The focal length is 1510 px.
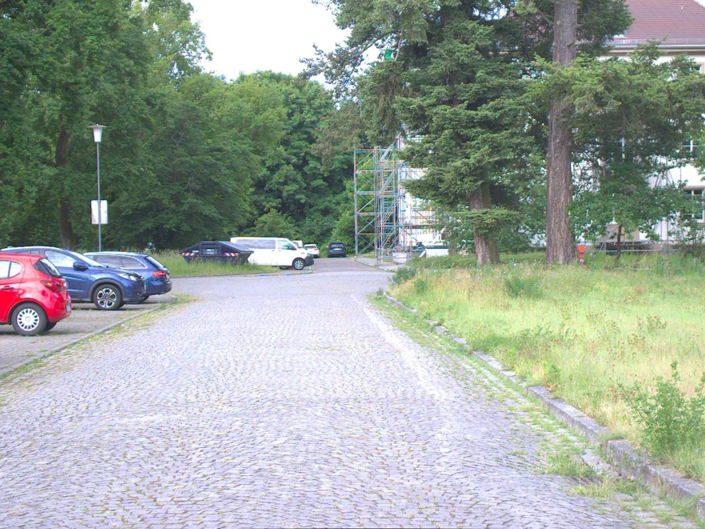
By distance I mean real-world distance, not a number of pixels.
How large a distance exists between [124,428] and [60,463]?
2.07 metres

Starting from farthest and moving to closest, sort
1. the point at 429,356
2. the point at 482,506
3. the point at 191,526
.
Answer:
the point at 429,356 → the point at 482,506 → the point at 191,526

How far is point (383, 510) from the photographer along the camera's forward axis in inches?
345

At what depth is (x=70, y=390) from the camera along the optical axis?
1652 centimetres

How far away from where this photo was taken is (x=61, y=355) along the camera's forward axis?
880 inches

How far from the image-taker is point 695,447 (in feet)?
32.5

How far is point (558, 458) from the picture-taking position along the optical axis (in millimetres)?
11253

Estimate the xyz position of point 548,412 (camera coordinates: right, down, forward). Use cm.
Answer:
(182, 136, 1402)

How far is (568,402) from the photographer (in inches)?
554

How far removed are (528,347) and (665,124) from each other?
30032mm

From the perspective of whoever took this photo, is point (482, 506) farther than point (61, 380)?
No

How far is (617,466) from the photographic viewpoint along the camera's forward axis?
992cm

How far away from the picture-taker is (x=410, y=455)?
1109 cm

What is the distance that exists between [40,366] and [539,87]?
3484 cm

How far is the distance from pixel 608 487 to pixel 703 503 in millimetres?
1652

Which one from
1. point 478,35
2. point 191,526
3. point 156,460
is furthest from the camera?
point 478,35

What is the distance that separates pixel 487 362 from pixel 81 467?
31.9 ft

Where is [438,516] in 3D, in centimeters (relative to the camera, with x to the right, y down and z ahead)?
(49, 143, 863)

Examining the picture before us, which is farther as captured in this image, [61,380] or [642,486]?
[61,380]

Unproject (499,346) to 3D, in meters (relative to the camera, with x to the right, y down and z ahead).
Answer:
(1.92, 1.07, 19.71)

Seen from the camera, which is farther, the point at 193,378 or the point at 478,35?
the point at 478,35

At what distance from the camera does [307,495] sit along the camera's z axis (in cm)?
929

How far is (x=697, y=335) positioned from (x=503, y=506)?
13.0 metres
